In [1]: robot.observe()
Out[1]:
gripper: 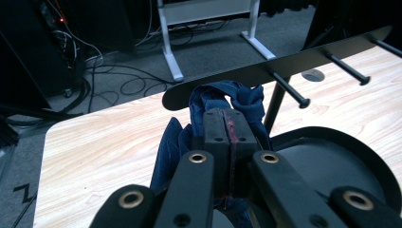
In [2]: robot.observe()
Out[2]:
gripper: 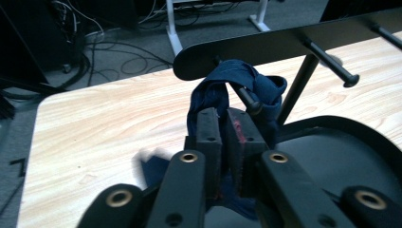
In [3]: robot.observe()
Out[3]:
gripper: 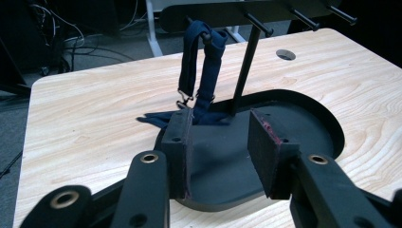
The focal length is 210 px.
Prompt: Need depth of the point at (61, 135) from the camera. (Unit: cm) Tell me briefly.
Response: The camera is 31.4 cm from the point at (61, 135).

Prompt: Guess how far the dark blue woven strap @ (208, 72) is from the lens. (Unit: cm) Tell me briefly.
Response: Estimated at 20.4 cm.

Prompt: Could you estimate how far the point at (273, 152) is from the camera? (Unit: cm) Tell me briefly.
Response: The camera is 7.6 cm from the point at (273, 152).

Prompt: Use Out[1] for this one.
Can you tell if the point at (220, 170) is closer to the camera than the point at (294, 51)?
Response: Yes

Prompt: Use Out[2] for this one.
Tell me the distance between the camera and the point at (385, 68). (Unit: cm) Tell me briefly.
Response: About 40.6 cm from the camera.

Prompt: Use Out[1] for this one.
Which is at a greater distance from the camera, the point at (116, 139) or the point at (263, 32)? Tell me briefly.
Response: The point at (263, 32) lies farther out.

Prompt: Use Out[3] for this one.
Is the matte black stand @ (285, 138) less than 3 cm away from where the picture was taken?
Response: No

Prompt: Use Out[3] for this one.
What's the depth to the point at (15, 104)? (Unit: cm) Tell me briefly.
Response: Roughly 114.0 cm from the viewpoint.

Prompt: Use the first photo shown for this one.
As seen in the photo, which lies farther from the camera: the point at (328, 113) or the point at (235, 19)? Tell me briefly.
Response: Farther: the point at (235, 19)

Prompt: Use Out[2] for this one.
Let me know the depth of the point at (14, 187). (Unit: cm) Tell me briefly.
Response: It's about 87.3 cm away.

